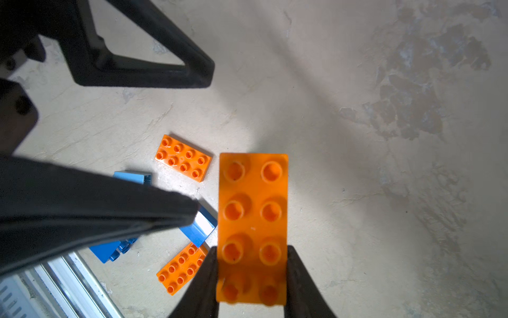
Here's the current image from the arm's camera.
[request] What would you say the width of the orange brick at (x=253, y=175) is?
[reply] Approx. 3.2 cm.
